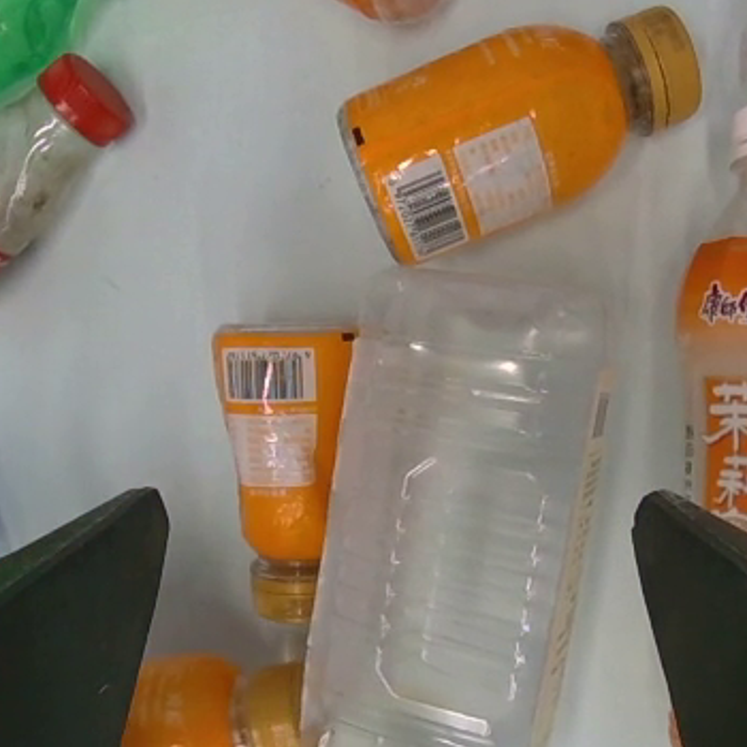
Q: If you subtract the horizontal image position of the red cap at pixel (88,101) from that of the orange bottle at pixel (502,131), measured from the left edge, is the result positive?
A: Yes.
Q: If the photo were rotated 180 degrees, which side of the orange bottle at pixel (502,131) would the red cap at pixel (88,101) be on, right or left?
A: Right.
Q: For the sentence 'the red cap at pixel (88,101) is ___ than the orange bottle at pixel (502,131)', which word would give a wrong statement, bigger or smaller?
A: Bigger.
Q: Held up at the same distance, which would hide a larger area of the wall behind it, the red cap at pixel (88,101) or the orange bottle at pixel (502,131)?
A: The orange bottle.
